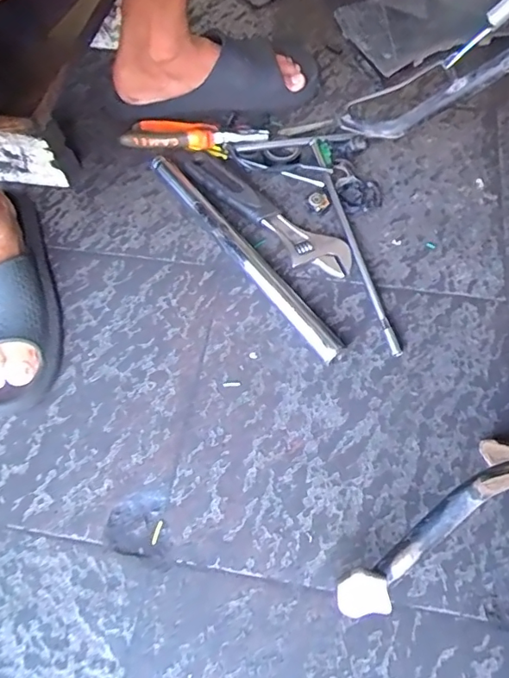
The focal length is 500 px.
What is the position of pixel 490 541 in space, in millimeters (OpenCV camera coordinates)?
(195, 167, 415)

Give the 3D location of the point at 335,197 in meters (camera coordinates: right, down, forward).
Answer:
(0.092, -0.161, 0.574)

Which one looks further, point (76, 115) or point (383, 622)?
point (76, 115)

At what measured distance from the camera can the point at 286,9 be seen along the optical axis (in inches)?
30.14

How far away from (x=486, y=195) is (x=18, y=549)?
60.6 centimetres

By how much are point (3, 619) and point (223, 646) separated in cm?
17.9

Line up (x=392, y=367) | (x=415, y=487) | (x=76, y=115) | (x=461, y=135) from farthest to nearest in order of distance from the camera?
(x=76, y=115)
(x=461, y=135)
(x=392, y=367)
(x=415, y=487)

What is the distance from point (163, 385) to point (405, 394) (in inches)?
9.22

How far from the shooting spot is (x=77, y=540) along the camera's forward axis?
1.413ft

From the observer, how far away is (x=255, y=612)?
0.401m

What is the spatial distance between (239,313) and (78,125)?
383 mm

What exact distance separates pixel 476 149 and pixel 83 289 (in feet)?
1.636

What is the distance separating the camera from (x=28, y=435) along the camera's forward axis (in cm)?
47.5

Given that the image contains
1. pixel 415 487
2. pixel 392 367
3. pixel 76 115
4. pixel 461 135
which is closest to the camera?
pixel 415 487

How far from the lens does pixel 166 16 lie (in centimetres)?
56.7

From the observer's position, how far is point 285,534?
42.6cm

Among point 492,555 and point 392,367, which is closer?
point 492,555

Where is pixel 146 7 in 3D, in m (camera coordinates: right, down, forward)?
(-0.118, -0.363, 0.550)

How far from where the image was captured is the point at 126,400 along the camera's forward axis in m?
0.487

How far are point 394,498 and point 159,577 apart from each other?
8.24 inches

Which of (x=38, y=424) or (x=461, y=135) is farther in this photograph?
(x=461, y=135)

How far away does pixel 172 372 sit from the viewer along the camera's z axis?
501 mm

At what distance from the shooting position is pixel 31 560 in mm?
425
